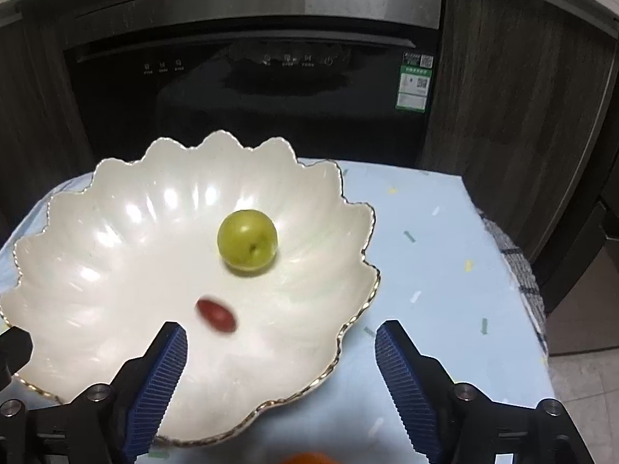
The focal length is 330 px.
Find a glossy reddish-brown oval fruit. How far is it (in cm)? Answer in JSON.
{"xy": [214, 312], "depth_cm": 23.8}
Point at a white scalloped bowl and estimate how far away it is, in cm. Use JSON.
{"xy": [125, 257], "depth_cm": 28.4}
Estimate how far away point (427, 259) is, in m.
0.276
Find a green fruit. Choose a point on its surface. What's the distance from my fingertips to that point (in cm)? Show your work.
Where the fingertips would meet: pixel (283, 328), depth ≈ 12.9 cm
Green fruit: pixel (247, 240), depth ≈ 24.7 cm
Forward = object depth − fingertip depth = 24.7 − 12.9 = 11.8 cm
Right of the fingertips ≈ -2.6 cm
Down from the fingertips ≈ -3.5 cm
Total distance = √(forward² + right² + down²) = √(11.8² + (-2.6)² + (-3.5)²) = 12.6 cm
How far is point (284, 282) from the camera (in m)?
0.261
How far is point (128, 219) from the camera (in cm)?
29.9
